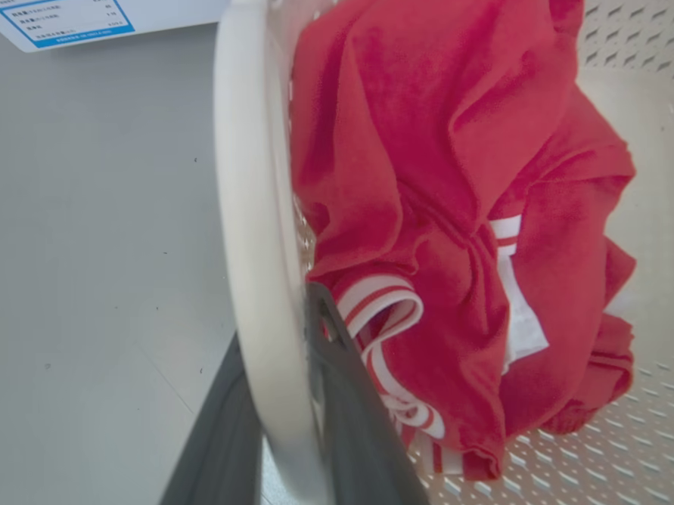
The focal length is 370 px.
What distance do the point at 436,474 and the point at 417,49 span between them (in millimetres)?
160

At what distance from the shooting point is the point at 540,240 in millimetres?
161

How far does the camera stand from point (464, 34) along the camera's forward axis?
0.423 feet

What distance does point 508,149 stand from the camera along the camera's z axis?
0.451 feet

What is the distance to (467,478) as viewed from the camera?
152mm

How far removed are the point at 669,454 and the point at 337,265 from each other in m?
0.17

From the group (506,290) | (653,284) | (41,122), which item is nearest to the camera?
(506,290)

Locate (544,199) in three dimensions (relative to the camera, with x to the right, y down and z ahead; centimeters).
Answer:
(8.4, -2.2, 15.9)

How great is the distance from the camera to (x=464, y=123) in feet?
0.44

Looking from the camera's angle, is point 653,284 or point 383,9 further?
point 653,284

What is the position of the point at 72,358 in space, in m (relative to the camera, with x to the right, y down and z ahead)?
(-0.162, 0.066, 0.211)

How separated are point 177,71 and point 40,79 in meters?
0.09

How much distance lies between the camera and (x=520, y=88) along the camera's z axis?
0.448ft

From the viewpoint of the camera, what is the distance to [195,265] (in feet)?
0.71

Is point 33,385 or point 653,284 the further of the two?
point 653,284

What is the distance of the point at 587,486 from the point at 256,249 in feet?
0.55

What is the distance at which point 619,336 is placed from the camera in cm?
18.4

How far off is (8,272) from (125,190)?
0.292ft

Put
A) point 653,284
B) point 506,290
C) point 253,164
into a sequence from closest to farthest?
point 253,164, point 506,290, point 653,284

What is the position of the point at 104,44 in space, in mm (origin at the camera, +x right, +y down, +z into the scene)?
(-141, -127, 205)

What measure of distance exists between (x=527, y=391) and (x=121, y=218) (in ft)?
0.75

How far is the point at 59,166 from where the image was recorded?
20.5 cm

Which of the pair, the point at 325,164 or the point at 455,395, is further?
the point at 455,395
